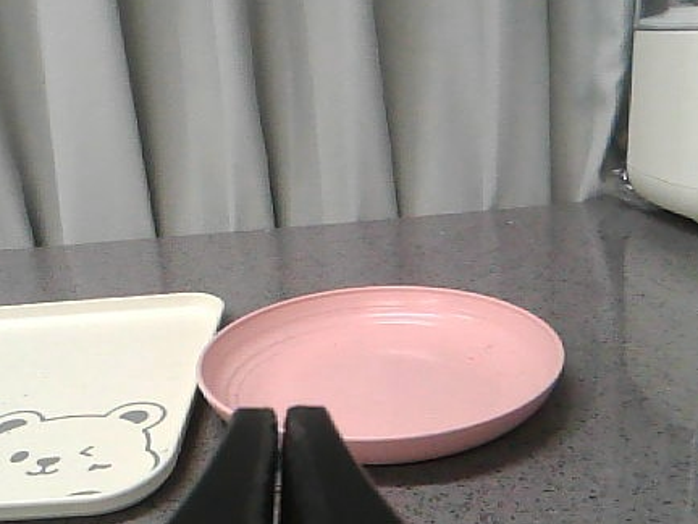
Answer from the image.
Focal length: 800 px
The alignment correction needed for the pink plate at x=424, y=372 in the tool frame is 8.5 centimetres right and 15.0 centimetres down.
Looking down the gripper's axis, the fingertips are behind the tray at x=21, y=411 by 30.4 centimetres.
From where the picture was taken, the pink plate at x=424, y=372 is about 45.7 centimetres away.
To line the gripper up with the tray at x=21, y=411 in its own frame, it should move 14.7 centimetres left and 17.5 centimetres down.
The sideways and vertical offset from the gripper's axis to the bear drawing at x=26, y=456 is 12.9 centimetres left and 17.0 centimetres down.
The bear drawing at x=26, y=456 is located 33.0 centimetres from the end effector's fingertips.
